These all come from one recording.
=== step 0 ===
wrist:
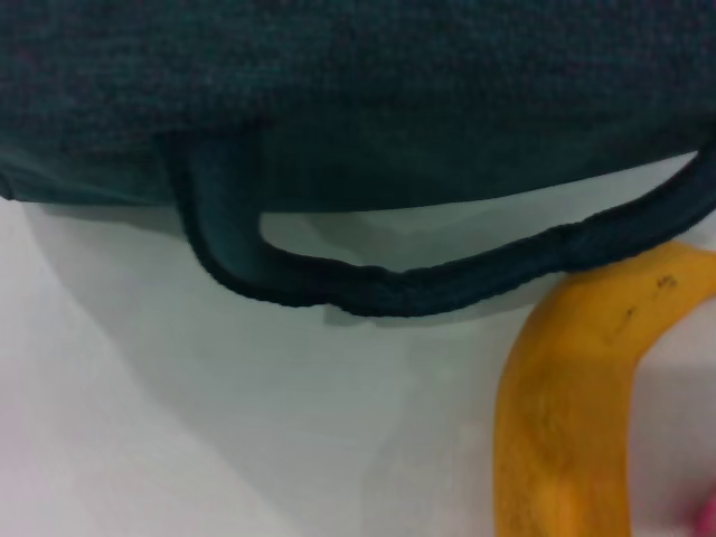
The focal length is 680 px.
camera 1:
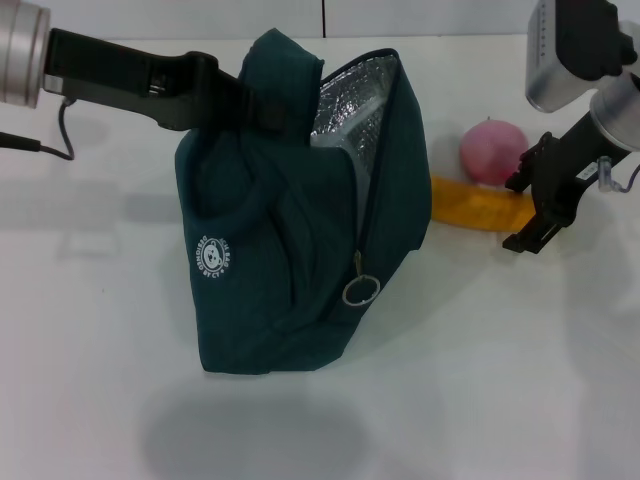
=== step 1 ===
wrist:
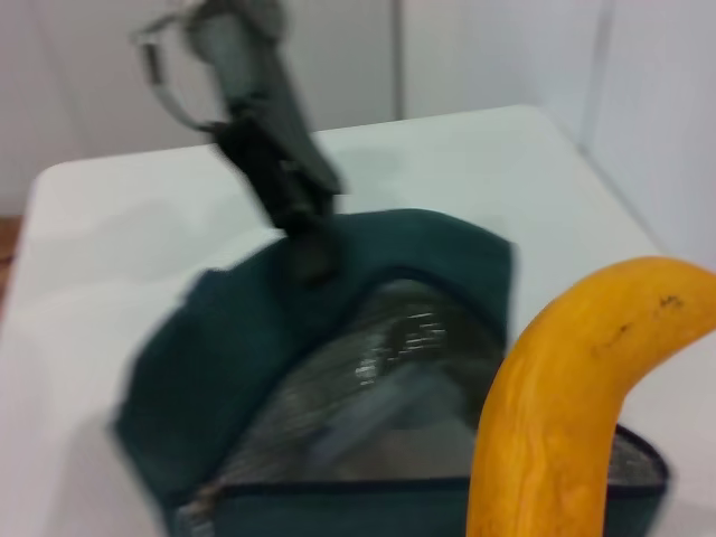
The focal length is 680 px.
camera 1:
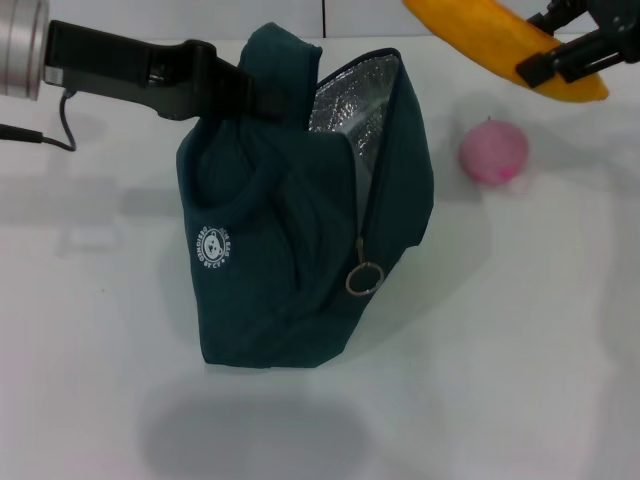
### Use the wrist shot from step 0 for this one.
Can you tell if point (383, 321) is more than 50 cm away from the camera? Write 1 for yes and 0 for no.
0

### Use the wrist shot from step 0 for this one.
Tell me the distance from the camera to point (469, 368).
The depth is 22.2 cm.

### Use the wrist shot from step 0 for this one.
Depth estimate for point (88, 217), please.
It's roughly 23.2 cm from the lens.

